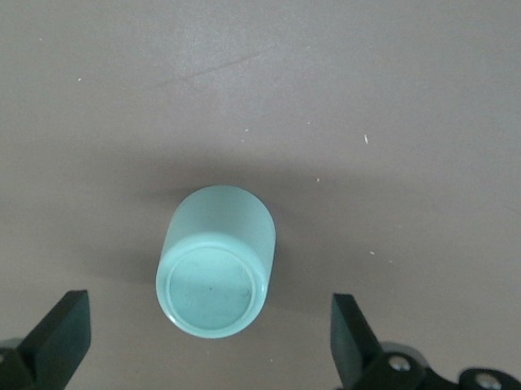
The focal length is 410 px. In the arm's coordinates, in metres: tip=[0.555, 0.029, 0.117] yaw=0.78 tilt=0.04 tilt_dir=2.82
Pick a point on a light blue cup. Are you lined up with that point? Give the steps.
Light blue cup: pixel (213, 271)
Where the gripper would land: (220, 269)
Error right in the image: about -0.003 m
Error up in the image: about -0.001 m
Image right, in the arm's axes = (cos(yaw), sin(yaw)) = (cos(0.78), sin(0.78)) = (0.711, 0.703)
Image up, in the arm's axes = (-sin(yaw), cos(yaw)) = (-0.703, 0.711)
Move = error right * image right + error up * image up = -0.003 * (0.711, 0.703) + (-0.001) * (-0.703, 0.711) = (-0.001, -0.003) m
Goal = tip + move = (0.555, 0.029) + (-0.001, -0.003) = (0.554, 0.026) m
Length of the move = sqrt((-0.001)^2 + (-0.003)^2) = 0.003 m
Lined up (within 0.02 m)? 0.003 < 0.02, so yes
